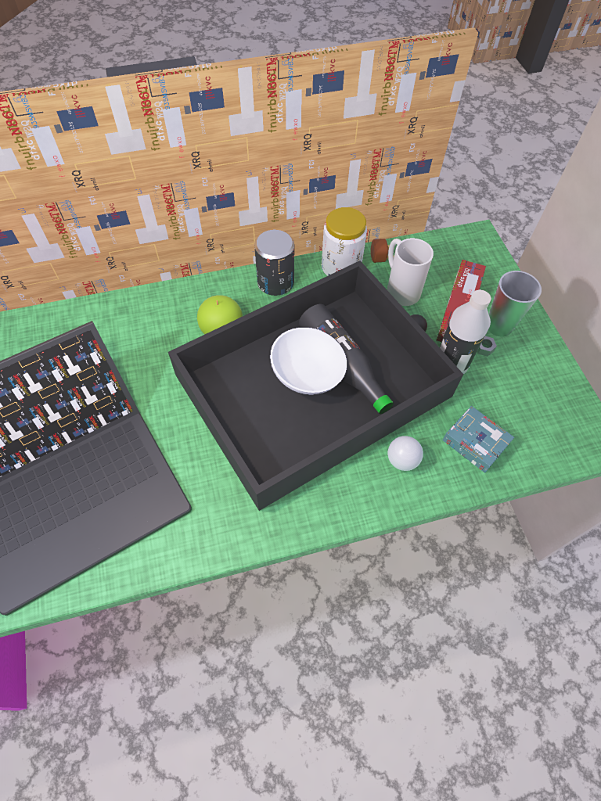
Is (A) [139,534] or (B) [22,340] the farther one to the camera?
(B) [22,340]

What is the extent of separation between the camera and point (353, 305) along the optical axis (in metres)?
1.100

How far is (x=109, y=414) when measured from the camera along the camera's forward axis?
93.7 centimetres

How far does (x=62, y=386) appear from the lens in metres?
0.871

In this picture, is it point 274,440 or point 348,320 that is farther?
point 348,320

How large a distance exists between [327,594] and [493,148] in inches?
84.63

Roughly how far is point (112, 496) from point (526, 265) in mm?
1101

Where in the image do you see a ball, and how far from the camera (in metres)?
(405, 453), 0.888 metres

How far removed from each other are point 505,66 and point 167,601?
304.2 centimetres

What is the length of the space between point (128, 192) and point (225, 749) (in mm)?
1362

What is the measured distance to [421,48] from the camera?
1134 millimetres

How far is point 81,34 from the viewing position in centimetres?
301.9

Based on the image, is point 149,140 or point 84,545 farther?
point 149,140

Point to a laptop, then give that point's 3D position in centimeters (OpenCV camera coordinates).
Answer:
(73,467), at (-36.9, 10.9, 91.3)

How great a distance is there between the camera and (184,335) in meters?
1.062

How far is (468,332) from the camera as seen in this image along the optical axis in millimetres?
912

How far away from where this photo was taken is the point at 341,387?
39.62 inches

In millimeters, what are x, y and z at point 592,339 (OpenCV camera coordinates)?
(628, -132, 1209)

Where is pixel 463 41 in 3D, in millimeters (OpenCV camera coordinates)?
(333, -732, 1145)
